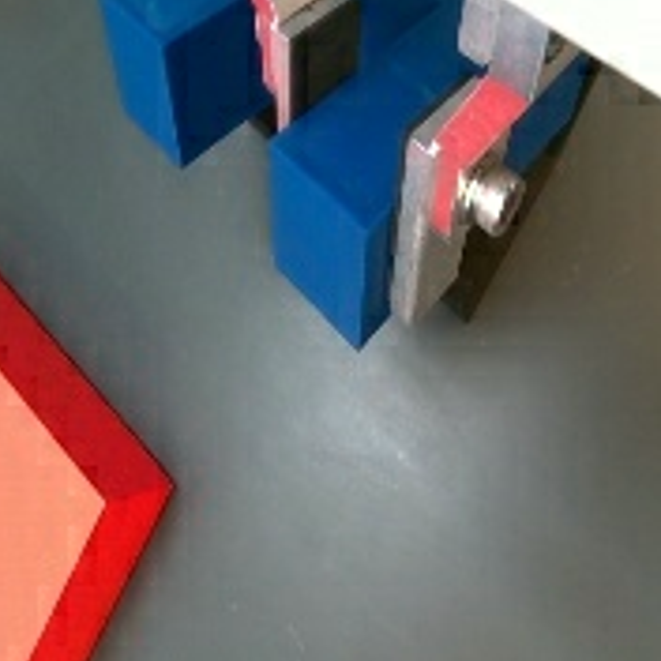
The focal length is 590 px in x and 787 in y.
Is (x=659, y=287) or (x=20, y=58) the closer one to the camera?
(x=659, y=287)

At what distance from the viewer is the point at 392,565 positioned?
0.239 meters

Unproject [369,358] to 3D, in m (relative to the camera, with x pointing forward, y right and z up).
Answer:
(0.247, 0.016, -0.009)

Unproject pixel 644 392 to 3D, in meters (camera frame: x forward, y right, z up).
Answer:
(0.219, 0.117, -0.017)

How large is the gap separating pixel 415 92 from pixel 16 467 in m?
0.183

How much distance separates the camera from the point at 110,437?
0.835 feet

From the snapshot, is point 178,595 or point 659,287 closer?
point 659,287

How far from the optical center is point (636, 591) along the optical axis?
0.215m

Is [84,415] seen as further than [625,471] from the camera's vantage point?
Yes

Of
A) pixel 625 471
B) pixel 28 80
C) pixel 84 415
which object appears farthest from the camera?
pixel 28 80

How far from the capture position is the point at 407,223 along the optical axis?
124 millimetres

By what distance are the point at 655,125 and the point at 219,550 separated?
0.220 m

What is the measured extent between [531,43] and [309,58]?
61 millimetres

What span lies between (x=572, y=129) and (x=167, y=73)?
15.0 cm

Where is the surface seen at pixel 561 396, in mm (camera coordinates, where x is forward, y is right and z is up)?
(227, 89, -19)

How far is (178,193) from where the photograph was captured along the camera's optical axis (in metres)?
0.276

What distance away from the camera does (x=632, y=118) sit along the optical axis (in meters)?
0.227

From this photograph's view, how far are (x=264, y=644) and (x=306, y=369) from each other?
9.1 centimetres

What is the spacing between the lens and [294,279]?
0.512 feet

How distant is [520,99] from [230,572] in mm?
200

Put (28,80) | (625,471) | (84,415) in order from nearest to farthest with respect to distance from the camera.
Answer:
(625,471) → (84,415) → (28,80)

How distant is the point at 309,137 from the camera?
0.467 ft

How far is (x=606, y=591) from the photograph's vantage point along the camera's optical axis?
0.713 ft
